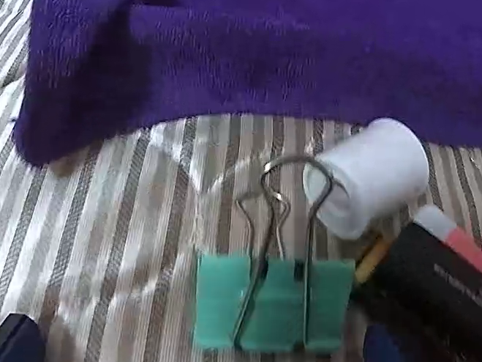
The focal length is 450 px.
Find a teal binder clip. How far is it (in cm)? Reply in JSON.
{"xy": [253, 303], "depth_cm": 11.2}
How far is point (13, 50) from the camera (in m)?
0.18
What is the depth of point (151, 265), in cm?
12.9
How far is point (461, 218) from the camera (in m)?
0.15
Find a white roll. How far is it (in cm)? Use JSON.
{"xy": [379, 167], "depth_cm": 12.3}
